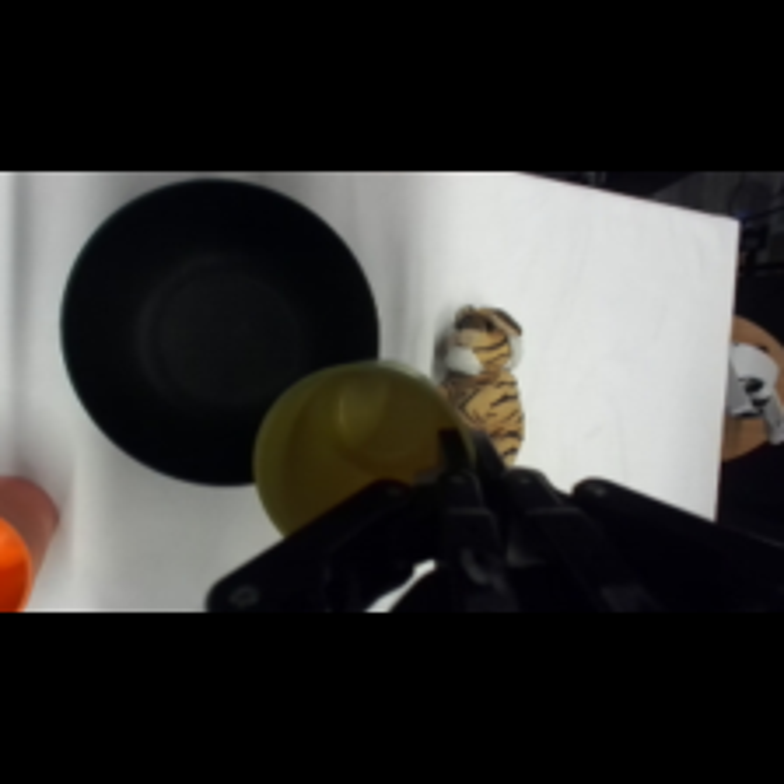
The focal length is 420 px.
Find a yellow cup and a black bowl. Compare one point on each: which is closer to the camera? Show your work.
Yellow cup: pixel (348, 442), depth ~ 21.2 cm
Black bowl: pixel (215, 323), depth ~ 29.7 cm
Compare the depths: 21.2 < 29.7
Closer: yellow cup
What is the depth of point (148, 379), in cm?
27.6
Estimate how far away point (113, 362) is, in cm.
25.4
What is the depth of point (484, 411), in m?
0.31
